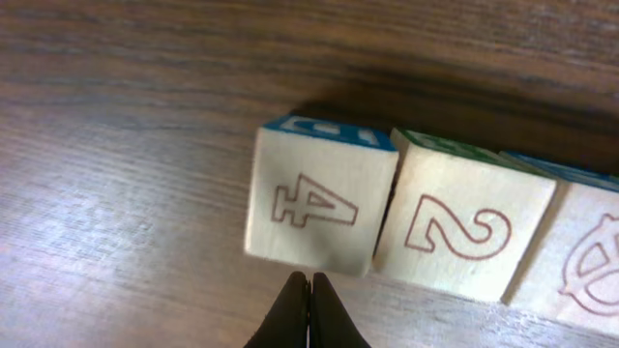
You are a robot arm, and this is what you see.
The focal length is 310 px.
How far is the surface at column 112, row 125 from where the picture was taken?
Approx. 10.0 centimetres
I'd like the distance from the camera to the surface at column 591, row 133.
Approx. 8.5 centimetres
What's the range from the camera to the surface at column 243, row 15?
Approx. 8.7 centimetres
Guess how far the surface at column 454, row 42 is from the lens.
Approx. 8.3 centimetres
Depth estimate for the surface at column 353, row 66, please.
Approx. 8.8 centimetres
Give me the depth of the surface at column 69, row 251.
Approx. 11.6 centimetres
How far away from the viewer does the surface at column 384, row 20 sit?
Approx. 8.3 centimetres
